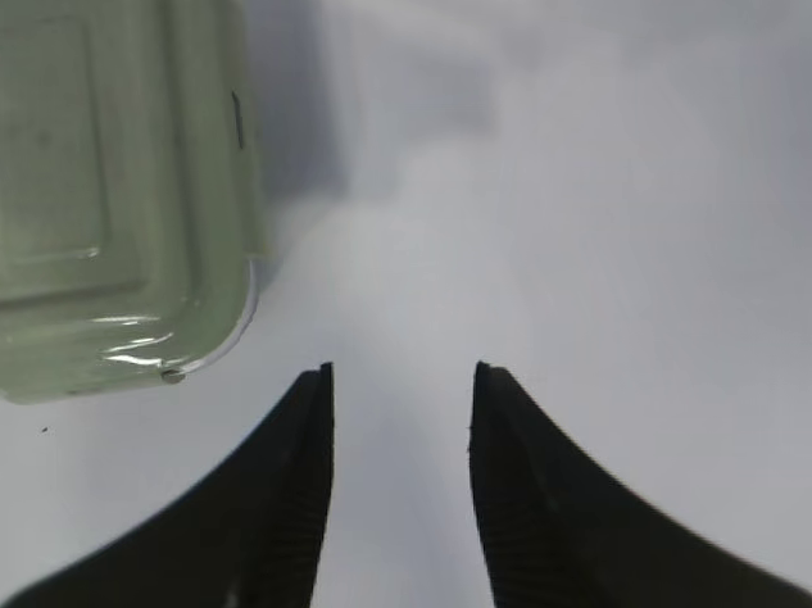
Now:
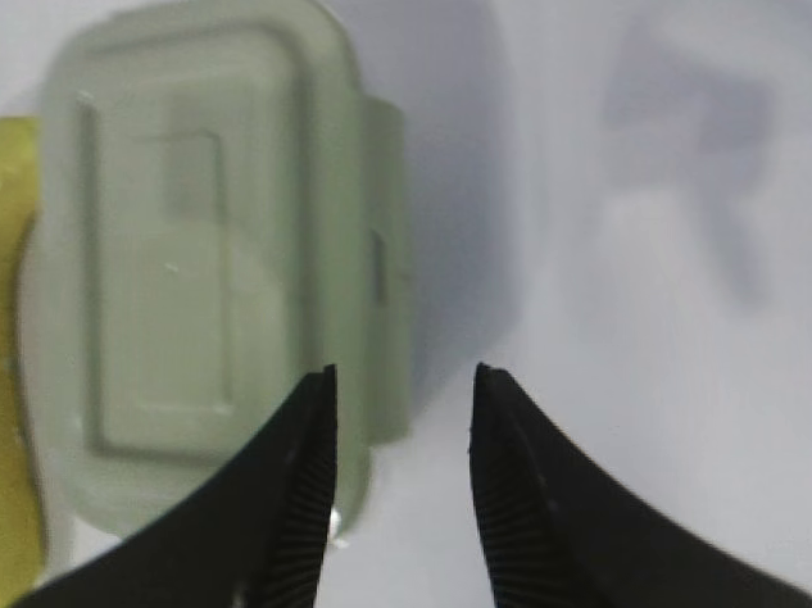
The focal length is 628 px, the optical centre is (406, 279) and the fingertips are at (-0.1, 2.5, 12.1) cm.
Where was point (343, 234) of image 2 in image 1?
[209, 90]
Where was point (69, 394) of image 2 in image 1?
out of view
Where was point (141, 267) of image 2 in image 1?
[15, 137]
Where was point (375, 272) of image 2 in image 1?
[237, 123]
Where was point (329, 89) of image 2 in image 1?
out of view
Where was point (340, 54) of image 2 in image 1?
out of view
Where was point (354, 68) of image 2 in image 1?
out of view
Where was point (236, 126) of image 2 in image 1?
[103, 7]
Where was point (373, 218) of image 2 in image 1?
[232, 80]
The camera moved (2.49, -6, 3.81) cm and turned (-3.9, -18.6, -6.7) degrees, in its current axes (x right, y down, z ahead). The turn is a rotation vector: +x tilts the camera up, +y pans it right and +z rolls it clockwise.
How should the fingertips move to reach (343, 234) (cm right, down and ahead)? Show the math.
Same point in image 1: (209, 90)
Lens distortion: small
Without the rotation = (209, 90) rotated by (3.9, 18.6, 6.7) degrees = (442, 41)
Parallax in y = 41 - 234 = -193 px
Pixels from centre = 41 - 279 = -238 px
Depth = (focal length × move down - pixels from centre × move ahead) / parallax = (628 × (-6) - (-238) × 3.81) / (-193) = (-3768 - (-906.78)) / (-193) = -2861.22 / (-193) = 14.8 cm
Right of the camera = (x - centre x) × depth / focal length = (343 - 406) × 14.8 / 628 = -1.5 cm
Down from the camera = (y - centre y) × depth / focal length = (234 - 279) × 14.8 / 628 = -1.1 cm
From the fingertips = (right, down, depth) - fingertips = (-1.5, -1.1, 14.8) - (-0.1, 2.5, 12.1) = (-1.4, -3.6, 2.7) cm
Would closing now pinch that exact spot? no
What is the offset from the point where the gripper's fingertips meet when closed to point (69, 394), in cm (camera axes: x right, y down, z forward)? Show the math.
Same point in image 1: out of view, so can't triangulate
Depth by eye ≈ 17.2 cm
Right of the camera = (x - centre x) × depth / focal length = (69 - 406) × 17.2 / 628 = -9.2 cm
Down from the camera = (y - centre y) × depth / focal length = (394 - 279) × 17.2 / 628 = 3.1 cm
From the fingertips = (right, down, depth) - fingertips = (-9.2, 3.1, 17.2) - (-0.1, 2.5, 12.1) = (-9.1, 0.6, 5.1) cm
Would closing now pinch that exact spot? no
